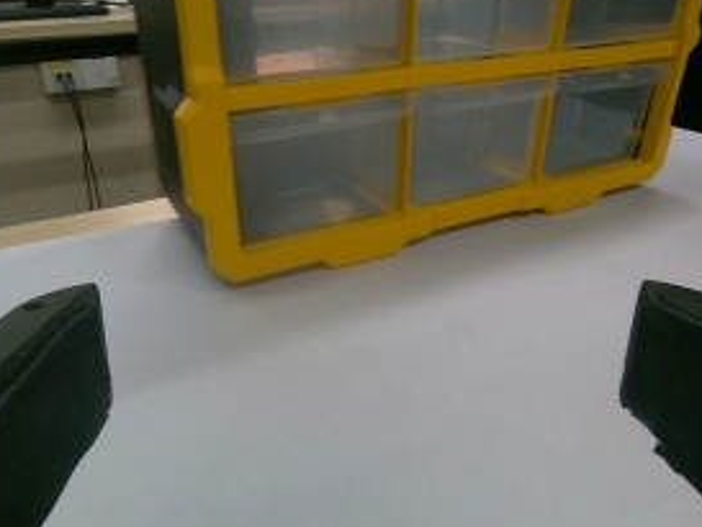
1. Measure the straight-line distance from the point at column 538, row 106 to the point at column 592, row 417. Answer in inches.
Roughly 9.6 inches.
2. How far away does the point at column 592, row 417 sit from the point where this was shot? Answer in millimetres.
Roughly 253 millimetres.
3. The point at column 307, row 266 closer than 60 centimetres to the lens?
Yes.
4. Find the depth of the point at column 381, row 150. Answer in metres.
Roughly 0.362 metres.
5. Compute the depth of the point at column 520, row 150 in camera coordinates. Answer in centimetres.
Roughly 42.5 centimetres.
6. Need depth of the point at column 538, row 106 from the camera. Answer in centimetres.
Roughly 41.4 centimetres.
